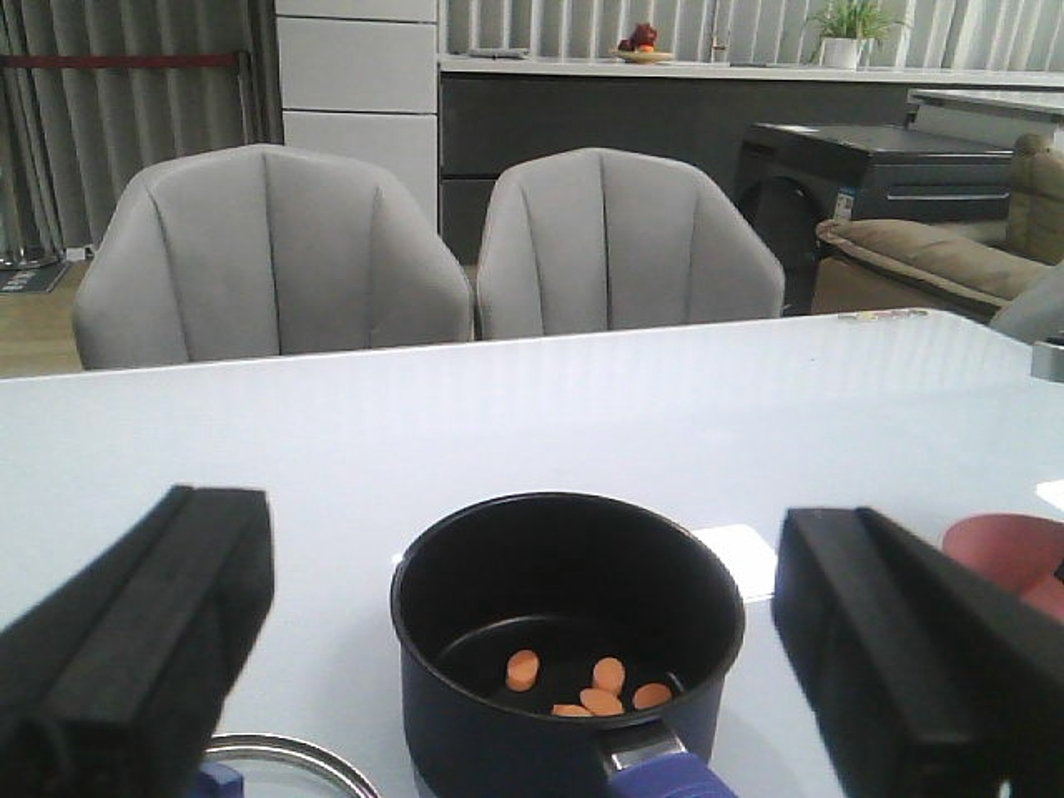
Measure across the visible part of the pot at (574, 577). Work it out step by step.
True size ~ 14.8 cm
Opposite edges: (401, 645), (738, 645)
Size in the image = 738 - 401 = 337 px
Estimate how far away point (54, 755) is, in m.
0.067
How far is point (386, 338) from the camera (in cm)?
114.6
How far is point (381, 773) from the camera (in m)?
0.399
